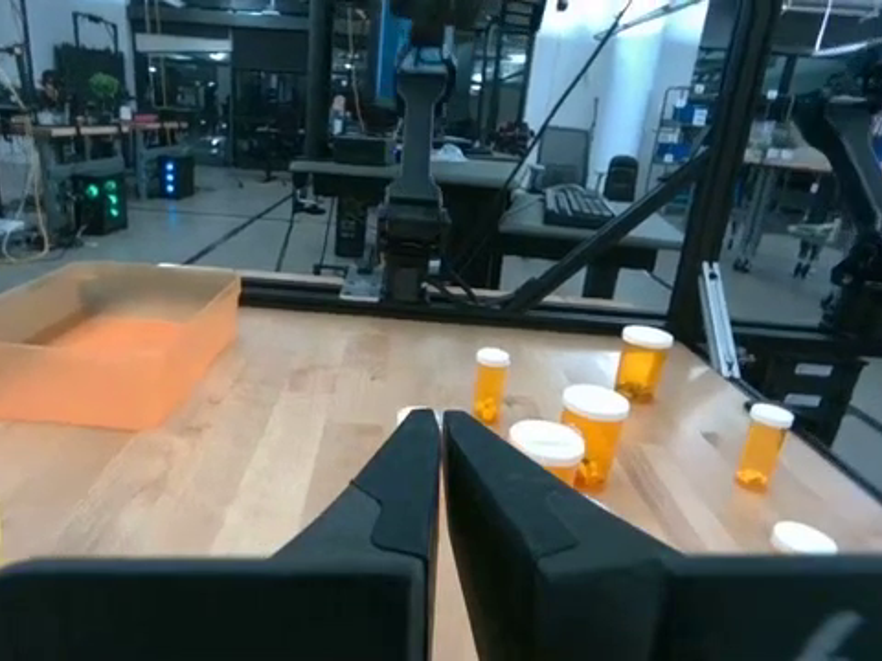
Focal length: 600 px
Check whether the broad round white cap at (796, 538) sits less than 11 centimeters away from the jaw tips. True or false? False
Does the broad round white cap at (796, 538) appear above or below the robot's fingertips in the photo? Below
